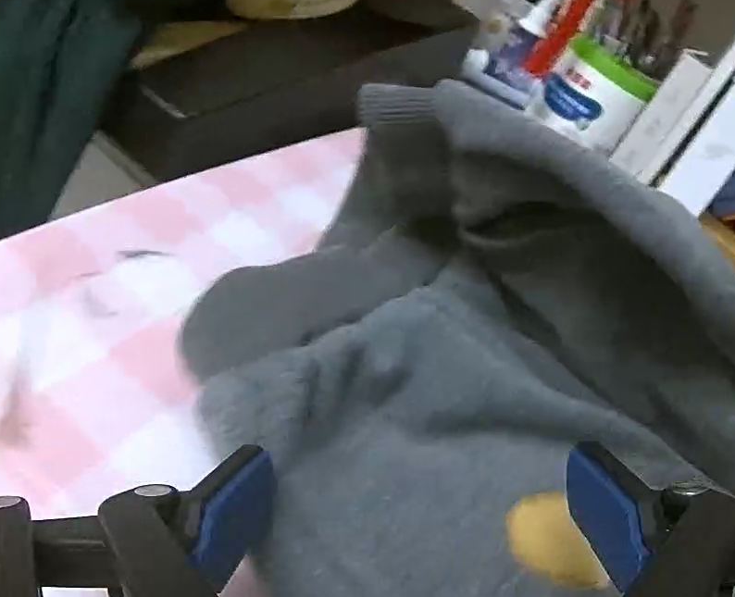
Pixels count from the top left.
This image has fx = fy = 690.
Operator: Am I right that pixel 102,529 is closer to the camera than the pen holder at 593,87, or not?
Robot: Yes.
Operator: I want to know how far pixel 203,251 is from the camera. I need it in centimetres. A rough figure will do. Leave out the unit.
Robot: 25
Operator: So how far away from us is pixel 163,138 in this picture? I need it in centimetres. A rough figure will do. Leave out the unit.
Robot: 31
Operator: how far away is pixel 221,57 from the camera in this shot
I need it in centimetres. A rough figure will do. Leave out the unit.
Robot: 35
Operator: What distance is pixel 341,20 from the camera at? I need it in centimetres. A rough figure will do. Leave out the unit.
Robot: 41
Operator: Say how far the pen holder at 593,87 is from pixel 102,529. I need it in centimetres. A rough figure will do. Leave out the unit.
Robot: 56
